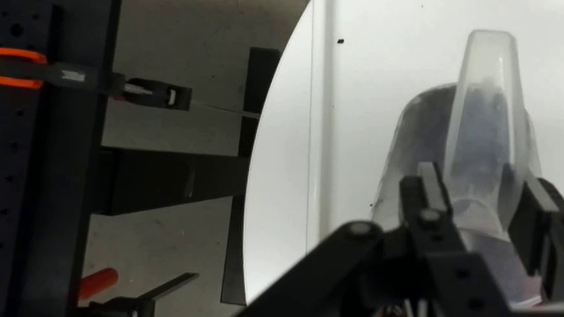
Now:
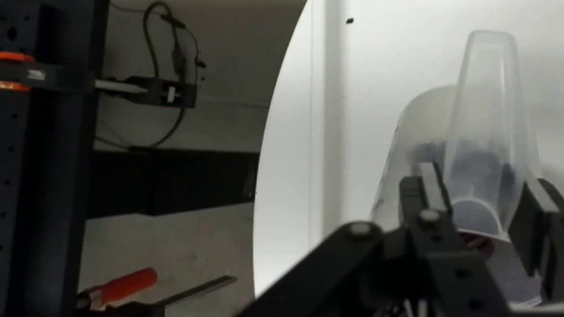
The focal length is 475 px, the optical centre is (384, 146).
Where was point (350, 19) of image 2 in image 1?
[341, 40]
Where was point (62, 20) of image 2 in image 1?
[72, 21]
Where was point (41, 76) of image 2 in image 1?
[80, 78]
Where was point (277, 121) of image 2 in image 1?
[270, 125]
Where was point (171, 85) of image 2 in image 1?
[172, 89]
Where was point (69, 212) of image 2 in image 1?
[76, 209]
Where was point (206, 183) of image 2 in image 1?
[157, 181]
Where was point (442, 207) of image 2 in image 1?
on the gripper
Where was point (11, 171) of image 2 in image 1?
[14, 168]
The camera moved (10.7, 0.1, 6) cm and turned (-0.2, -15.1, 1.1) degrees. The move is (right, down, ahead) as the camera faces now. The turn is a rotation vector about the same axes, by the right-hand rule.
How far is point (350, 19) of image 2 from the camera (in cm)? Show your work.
Same point in image 1: (341, 40)
Lens distortion: small
Corrected for the turn = (341, 40) rotated by (0.2, 15.1, -1.1) degrees = (465, 37)
Shift in x = 465 − 350 = 115 px
Pixels from centre = 465 − 384 = 81 px
Depth = (focal length × move right − pixels from centre × move ahead) ÷ shift = (475 × 10.7 − 81 × 6) ÷ 115 = (5082.5 − 486) ÷ 115 = 4596.5 ÷ 115 = 40.0 cm
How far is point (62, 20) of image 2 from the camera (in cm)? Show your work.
Same point in image 1: (72, 21)
Lens distortion: small
Corrected for the turn = (72, 21) rotated by (0.2, 15.1, -1.1) degrees = (226, 39)
Shift in x = 226 − 62 = 164 px
Pixels from centre = 226 − 384 = -158 px
Depth = (focal length × move right − pixels from centre × move ahead) ÷ shift = (475 × 10.7 − (-158) × 6) ÷ 164 = (5082.5 − (-948)) ÷ 164 = 6030.5 ÷ 164 = 36.8 cm
